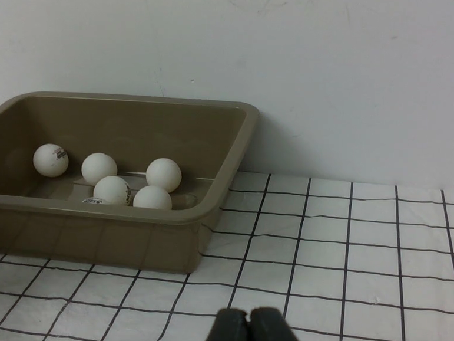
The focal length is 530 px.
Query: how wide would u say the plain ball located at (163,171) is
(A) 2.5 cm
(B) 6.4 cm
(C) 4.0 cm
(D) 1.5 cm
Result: C
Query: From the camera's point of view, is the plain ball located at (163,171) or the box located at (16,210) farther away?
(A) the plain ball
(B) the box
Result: A
